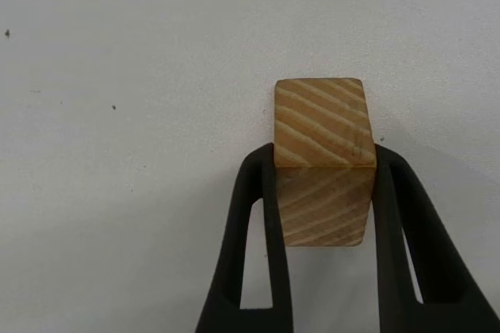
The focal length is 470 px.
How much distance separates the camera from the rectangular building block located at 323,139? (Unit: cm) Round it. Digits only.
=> 11
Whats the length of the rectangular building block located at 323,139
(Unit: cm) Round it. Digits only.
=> 5
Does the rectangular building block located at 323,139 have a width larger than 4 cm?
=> nope
